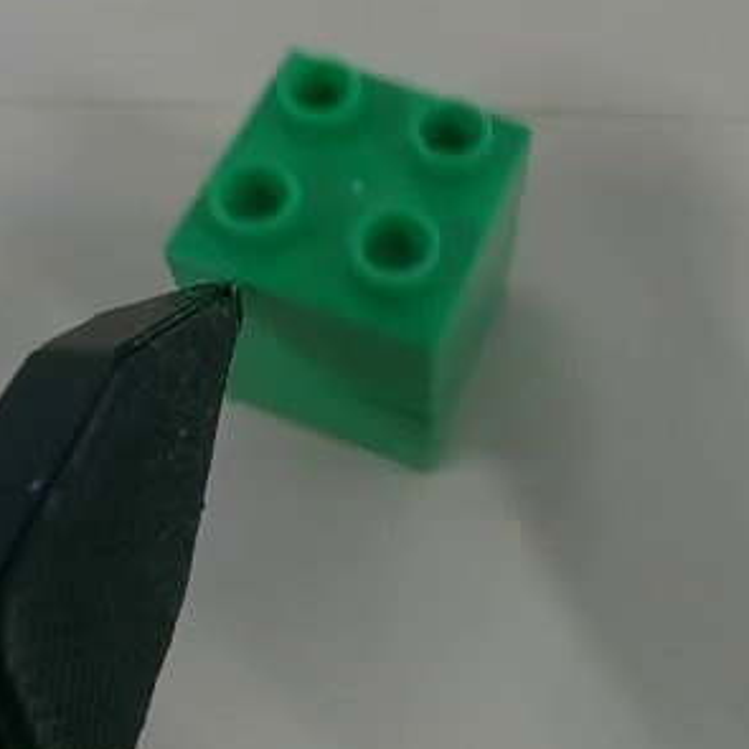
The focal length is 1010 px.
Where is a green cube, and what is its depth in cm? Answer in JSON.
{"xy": [359, 209], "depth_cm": 12.2}
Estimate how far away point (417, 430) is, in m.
0.132
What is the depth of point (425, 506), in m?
0.140
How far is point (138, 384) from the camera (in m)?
0.075
